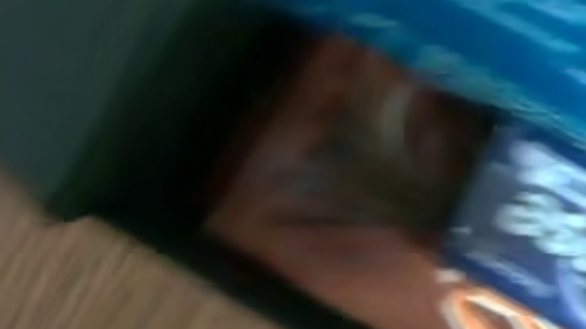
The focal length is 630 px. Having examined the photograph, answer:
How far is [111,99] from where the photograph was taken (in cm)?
15.3

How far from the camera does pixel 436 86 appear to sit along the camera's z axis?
151mm

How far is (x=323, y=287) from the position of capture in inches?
6.40

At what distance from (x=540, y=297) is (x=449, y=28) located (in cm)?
6.8

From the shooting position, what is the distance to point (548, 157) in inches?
5.56

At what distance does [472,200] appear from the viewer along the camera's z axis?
0.491 feet

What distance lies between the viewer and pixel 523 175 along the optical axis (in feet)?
0.47

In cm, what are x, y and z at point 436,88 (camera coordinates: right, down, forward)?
(3.8, -2.0, 16.1)

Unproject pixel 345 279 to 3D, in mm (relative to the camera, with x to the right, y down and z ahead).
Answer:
(14, 30, 161)

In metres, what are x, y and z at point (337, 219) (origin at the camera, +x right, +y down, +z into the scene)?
(0.012, 0.014, 0.164)

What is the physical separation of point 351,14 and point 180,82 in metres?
0.04

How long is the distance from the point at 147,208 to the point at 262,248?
30 millimetres

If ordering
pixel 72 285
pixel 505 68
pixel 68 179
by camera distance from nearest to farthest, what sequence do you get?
pixel 505 68, pixel 68 179, pixel 72 285

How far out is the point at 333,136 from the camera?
0.17 metres

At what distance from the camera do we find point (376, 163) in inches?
6.42

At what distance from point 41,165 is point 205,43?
1.88 inches

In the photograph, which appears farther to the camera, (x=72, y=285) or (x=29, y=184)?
(x=72, y=285)

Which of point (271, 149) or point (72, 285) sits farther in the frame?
point (72, 285)

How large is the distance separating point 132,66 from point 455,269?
0.298 feet

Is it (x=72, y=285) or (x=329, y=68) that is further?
(x=72, y=285)

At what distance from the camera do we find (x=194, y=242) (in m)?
0.17

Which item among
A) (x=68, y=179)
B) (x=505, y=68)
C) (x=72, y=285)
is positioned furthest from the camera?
(x=72, y=285)

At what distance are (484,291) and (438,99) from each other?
51 millimetres
